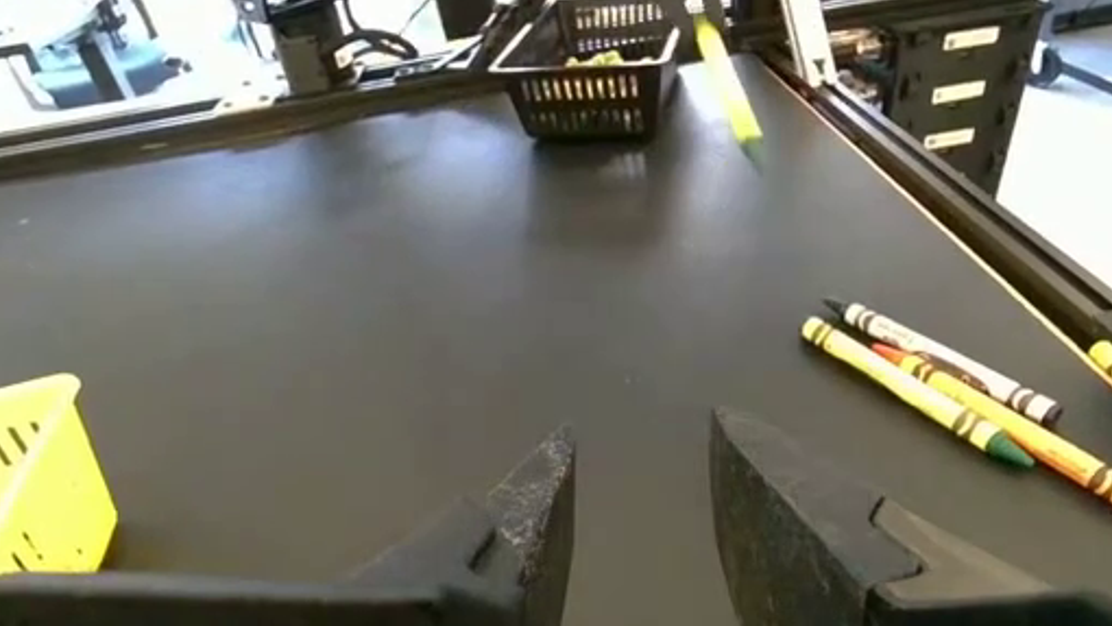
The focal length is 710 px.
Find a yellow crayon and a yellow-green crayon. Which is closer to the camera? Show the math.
Yellow crayon: pixel (1056, 450), depth: about 21.0 cm
Yellow-green crayon: pixel (823, 334), depth: about 26.8 cm
Comparison: 21.0 < 26.8
Closer to the camera: yellow crayon
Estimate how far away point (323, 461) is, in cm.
26.3
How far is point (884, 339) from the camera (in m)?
0.26
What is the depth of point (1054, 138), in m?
2.04
